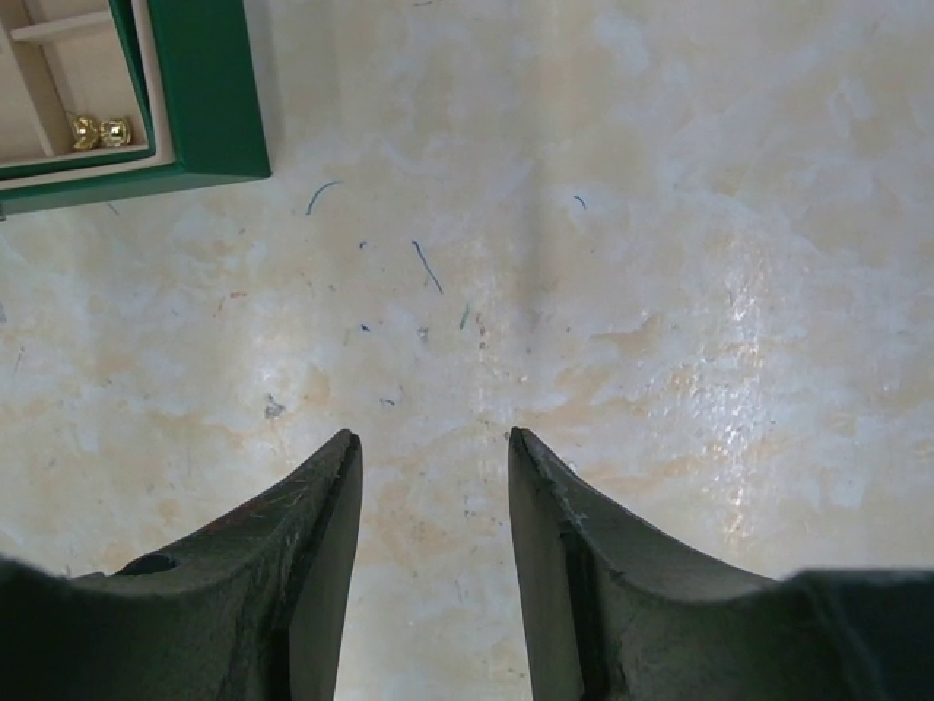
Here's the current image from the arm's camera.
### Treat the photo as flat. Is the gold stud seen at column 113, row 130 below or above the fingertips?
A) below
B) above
B

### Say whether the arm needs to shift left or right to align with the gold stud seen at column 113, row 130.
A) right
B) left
B

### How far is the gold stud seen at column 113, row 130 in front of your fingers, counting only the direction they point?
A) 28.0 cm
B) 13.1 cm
B

